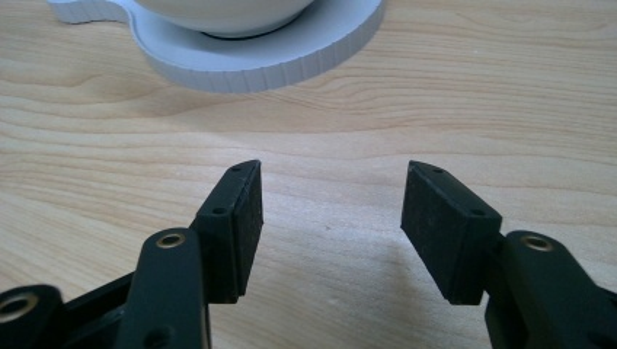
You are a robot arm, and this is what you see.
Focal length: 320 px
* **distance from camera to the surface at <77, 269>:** 12.9 centimeters.
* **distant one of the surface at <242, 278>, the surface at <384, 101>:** The surface at <384, 101>.
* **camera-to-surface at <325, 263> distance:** 11.9 centimeters.
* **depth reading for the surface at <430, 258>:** 8.6 centimeters.
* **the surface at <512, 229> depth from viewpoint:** 11.9 centimeters.
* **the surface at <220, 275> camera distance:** 7.5 centimeters.
